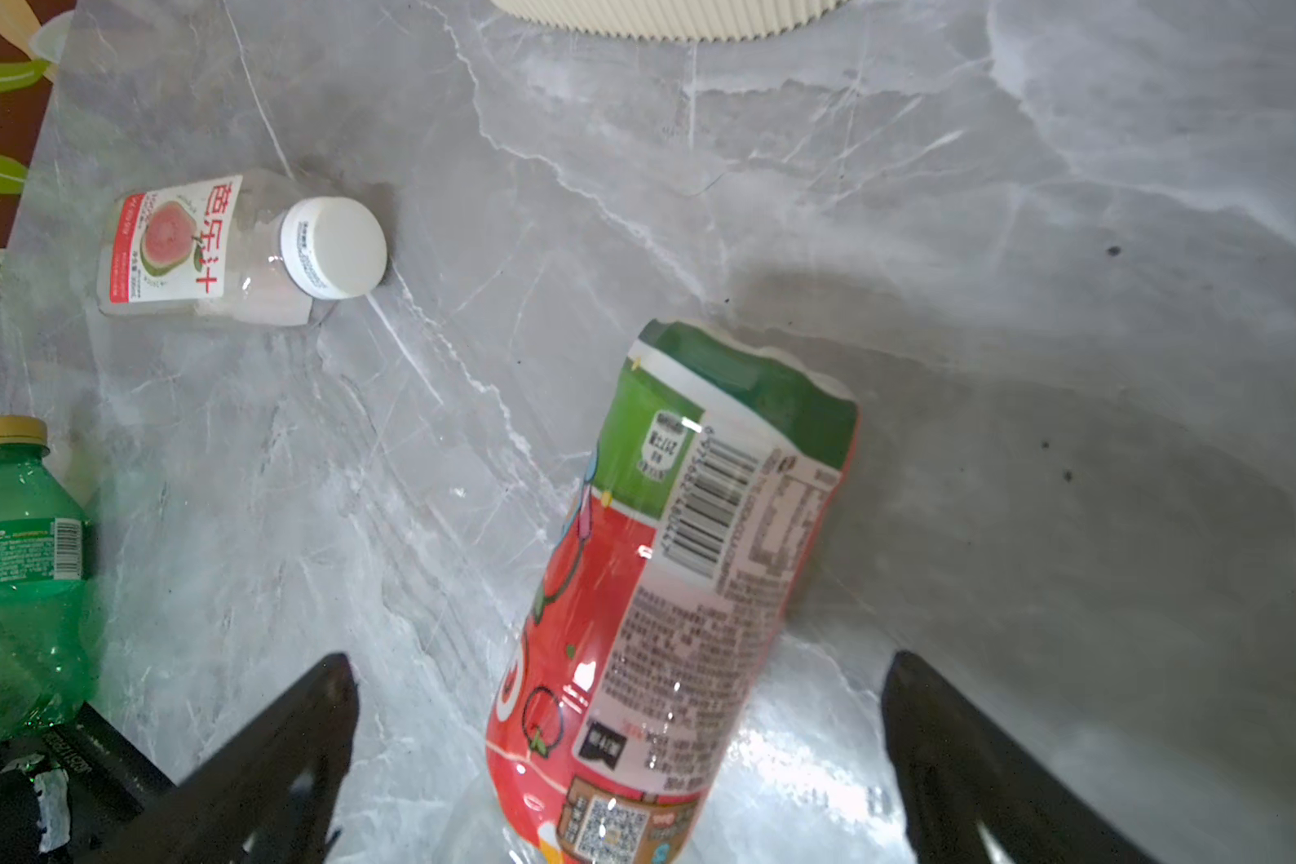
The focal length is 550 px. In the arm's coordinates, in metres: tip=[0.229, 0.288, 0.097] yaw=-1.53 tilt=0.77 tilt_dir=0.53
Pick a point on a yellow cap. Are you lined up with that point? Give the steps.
Yellow cap: pixel (9, 432)
Where the gripper would land if it went straight down: (670, 645)
Gap right in the image ≈ -0.395 m
Gap up in the image ≈ 0.058 m
Image right, in the arm's axes = (cos(yaw), sin(yaw)) = (cos(-1.53), sin(-1.53)) = (0.041, -0.999)
Image up, in the arm's axes = (-sin(yaw), cos(yaw)) = (0.999, 0.041)
Move = gap right × image right + gap up × image up = -0.395 × (0.041, -0.999) + 0.058 × (0.999, 0.041) = (0.042, 0.397) m
Target = tip + move = (0.229, 0.288) + (0.042, 0.397) = (0.271, 0.685) m
Distance to move = √(0.042² + 0.397²) = 0.399 m
Lined up (within 0.02 m)? 0.399 ≥ 0.02, so no
